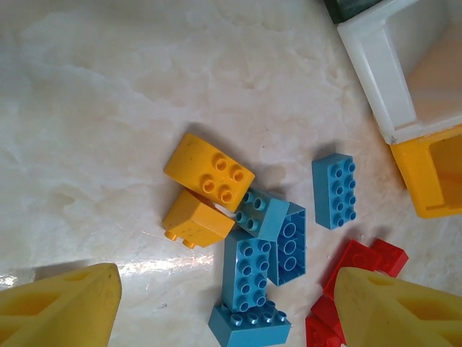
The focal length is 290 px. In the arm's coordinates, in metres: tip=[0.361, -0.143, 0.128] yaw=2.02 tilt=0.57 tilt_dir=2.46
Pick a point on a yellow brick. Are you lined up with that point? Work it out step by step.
Yellow brick: at (193, 220)
Where the gripper would land: (142, 194)
Error right in the picture ≈ 0.022 m
Error up in the picture ≈ -0.012 m
Picture right, in the arm's axes = (cos(yaw), sin(yaw)) = (cos(2.02), sin(2.02)) = (-0.434, 0.901)
Picture up, in the arm's axes = (-sin(yaw), cos(yaw)) = (-0.901, -0.434)
Move = error right * picture right + error up * picture up = 0.022 * (-0.434, 0.901) + (-0.012) * (-0.901, -0.434) = (0.001, 0.025) m
Goal = tip + move = (0.361, -0.143) + (0.001, 0.025) = (0.362, -0.118) m
Length of the move = sqrt(0.001^2 + 0.025^2) = 0.025 m
Lined up (within 0.02 m)? 0.025 >= 0.02, so no
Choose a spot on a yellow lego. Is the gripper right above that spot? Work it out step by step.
Yellow lego: at (201, 168)
Where the gripper would land: (142, 194)
Error right in the picture ≈ 0.033 m
Error up in the picture ≈ 0.018 m
Picture right, in the arm's axes = (cos(yaw), sin(yaw)) = (cos(2.02), sin(2.02)) = (-0.434, 0.901)
Picture up, in the arm's axes = (-sin(yaw), cos(yaw)) = (-0.901, -0.434)
Move = error right * picture right + error up * picture up = 0.033 * (-0.434, 0.901) + 0.018 * (-0.901, -0.434) = (-0.031, 0.022) m
Goal = tip + move = (0.361, -0.143) + (-0.031, 0.022) = (0.330, -0.121) m
Length of the move = sqrt((-0.031)^2 + 0.022^2) = 0.038 m
Lined up (within 0.02 m)? 0.038 >= 0.02, so no
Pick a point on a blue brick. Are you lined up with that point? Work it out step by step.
Blue brick: at (334, 183)
Where the gripper would land: (142, 194)
Error right in the picture ≈ 0.160 m
Error up in the picture ≈ -0.007 m (measured parallel to the ground, though from here the point appears above the landing spot)
Picture right, in the arm's axes = (cos(yaw), sin(yaw)) = (cos(2.02), sin(2.02)) = (-0.434, 0.901)
Picture up, in the arm's axes = (-sin(yaw), cos(yaw)) = (-0.901, -0.434)
Move = error right * picture right + error up * picture up = 0.160 * (-0.434, 0.901) + (-0.007) * (-0.901, -0.434) = (-0.063, 0.147) m
Goal = tip + move = (0.361, -0.143) + (-0.063, 0.147) = (0.298, 0.004) m
Length of the move = sqrt((-0.063)^2 + 0.147^2) = 0.160 m
Lined up (within 0.02 m)? 0.160 >= 0.02, so no
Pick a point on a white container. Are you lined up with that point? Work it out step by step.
White container: at (403, 43)
Where the gripper would land: (142, 194)
Error right in the picture ≈ 0.251 m
Error up in the picture ≈ 0.121 m
Picture right, in the arm's axes = (cos(yaw), sin(yaw)) = (cos(2.02), sin(2.02)) = (-0.434, 0.901)
Picture up, in the arm's axes = (-sin(yaw), cos(yaw)) = (-0.901, -0.434)
Move = error right * picture right + error up * picture up = 0.251 * (-0.434, 0.901) + 0.121 * (-0.901, -0.434) = (-0.218, 0.174) m
Goal = tip + move = (0.361, -0.143) + (-0.218, 0.174) = (0.143, 0.031) m
Length of the move = sqrt((-0.218)^2 + 0.174^2) = 0.279 m
Lined up (within 0.02 m)? 0.279 >= 0.02, so no
